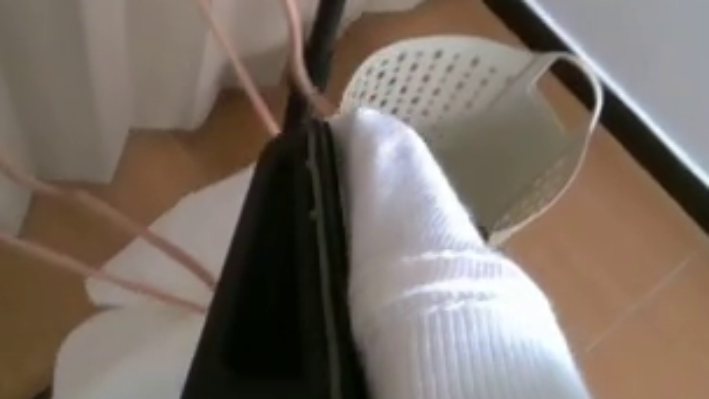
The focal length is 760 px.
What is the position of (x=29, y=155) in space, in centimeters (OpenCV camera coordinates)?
(-57.0, -7.8, 128.9)

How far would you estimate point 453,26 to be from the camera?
1.812 m

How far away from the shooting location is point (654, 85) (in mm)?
1630

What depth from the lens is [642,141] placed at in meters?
1.713

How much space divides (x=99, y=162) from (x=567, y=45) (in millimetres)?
1045

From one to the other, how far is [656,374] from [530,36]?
0.783 metres

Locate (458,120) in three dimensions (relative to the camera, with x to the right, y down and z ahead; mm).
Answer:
(199, -156, 1516)

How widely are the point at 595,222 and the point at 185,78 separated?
2.964 ft

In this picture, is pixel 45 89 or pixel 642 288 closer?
pixel 45 89

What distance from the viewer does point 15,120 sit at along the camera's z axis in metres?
1.174

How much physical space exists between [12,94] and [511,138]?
88.2 centimetres

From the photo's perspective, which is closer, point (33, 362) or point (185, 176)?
point (33, 362)

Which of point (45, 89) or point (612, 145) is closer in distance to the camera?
point (45, 89)

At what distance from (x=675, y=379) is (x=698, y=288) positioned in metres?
0.218

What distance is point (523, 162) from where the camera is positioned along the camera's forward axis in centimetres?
143.9

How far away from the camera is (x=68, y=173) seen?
1.360m

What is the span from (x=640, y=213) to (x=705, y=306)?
0.740 feet

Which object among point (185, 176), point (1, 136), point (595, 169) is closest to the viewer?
point (1, 136)

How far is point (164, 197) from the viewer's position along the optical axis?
1439 millimetres

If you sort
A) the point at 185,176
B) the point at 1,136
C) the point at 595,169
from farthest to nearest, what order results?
the point at 595,169, the point at 185,176, the point at 1,136

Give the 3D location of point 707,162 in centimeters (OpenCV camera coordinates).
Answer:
(71.6, -7.8, 162.6)

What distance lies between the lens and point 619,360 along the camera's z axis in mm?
1512

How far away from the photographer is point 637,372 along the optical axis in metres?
1.510
